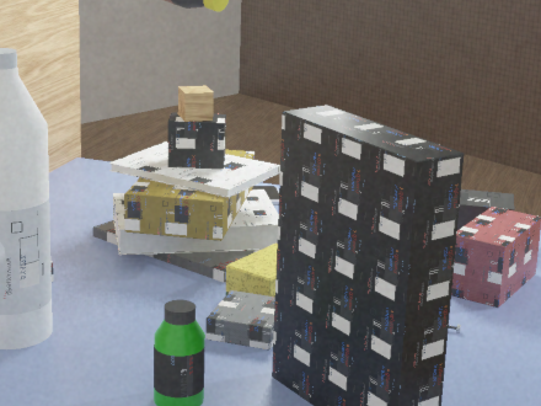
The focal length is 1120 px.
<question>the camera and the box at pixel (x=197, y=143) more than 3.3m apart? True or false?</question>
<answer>false</answer>
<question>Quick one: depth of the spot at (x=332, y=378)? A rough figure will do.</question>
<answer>1.06m</answer>
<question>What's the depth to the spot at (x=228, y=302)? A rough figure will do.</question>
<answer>1.26m</answer>
